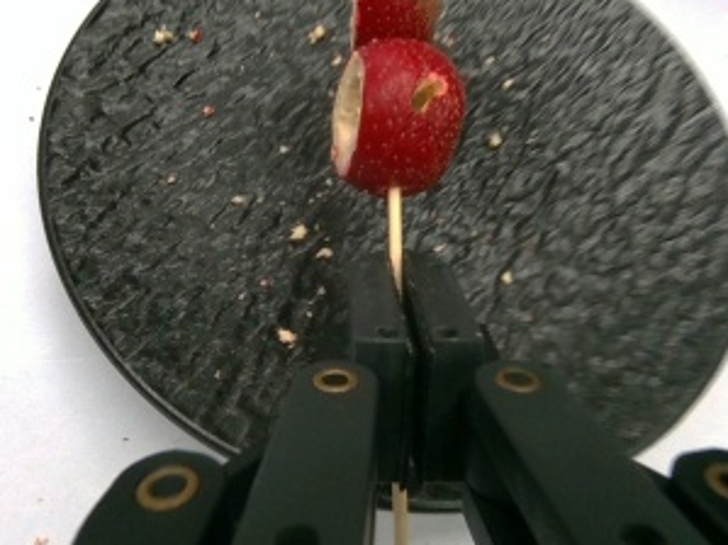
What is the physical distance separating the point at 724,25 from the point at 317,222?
0.209 m

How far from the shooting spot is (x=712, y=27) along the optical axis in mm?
231

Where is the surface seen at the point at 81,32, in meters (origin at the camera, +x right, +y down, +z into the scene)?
(-0.084, -0.071, 0.151)

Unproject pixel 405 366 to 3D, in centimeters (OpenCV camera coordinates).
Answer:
(0.6, 1.4, 8.0)

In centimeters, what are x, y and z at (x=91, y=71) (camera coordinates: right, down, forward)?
(-7.9, -5.8, 14.8)

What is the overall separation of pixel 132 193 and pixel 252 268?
0.126 feet

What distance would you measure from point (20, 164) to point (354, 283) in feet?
0.413

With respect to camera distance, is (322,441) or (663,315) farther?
(663,315)

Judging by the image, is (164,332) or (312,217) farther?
(312,217)

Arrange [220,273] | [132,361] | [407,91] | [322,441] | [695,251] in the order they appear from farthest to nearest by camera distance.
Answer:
[695,251] > [220,273] > [132,361] > [407,91] > [322,441]

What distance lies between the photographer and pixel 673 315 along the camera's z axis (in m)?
0.150

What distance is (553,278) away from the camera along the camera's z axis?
0.158 metres

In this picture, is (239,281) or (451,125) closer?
(451,125)

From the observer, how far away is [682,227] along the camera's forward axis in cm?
16.4

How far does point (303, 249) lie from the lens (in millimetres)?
149

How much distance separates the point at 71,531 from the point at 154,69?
12.9 centimetres

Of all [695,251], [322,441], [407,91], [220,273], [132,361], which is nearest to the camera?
[322,441]

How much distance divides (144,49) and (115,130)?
31 millimetres

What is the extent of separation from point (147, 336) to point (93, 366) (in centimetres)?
2.8

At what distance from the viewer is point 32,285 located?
143 mm

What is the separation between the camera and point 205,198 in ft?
0.485

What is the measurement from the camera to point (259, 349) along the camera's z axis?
0.131 m

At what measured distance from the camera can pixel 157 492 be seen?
56 mm
